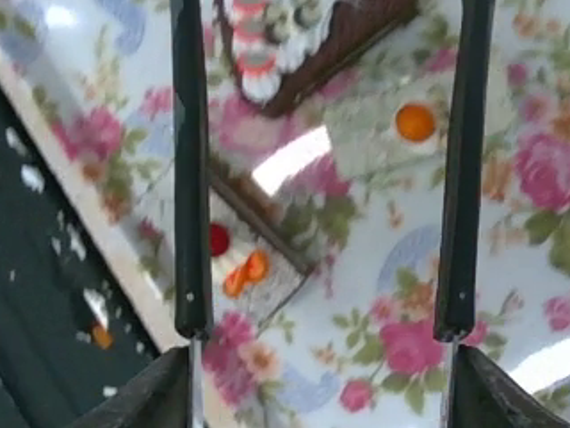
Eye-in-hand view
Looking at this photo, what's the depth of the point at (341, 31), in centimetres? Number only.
26.7
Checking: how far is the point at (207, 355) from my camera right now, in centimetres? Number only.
30.6
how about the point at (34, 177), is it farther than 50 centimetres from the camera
No.
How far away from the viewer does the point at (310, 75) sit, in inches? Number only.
10.8
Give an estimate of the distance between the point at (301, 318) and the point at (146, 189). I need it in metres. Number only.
0.081
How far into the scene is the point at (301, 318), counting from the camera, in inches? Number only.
12.2
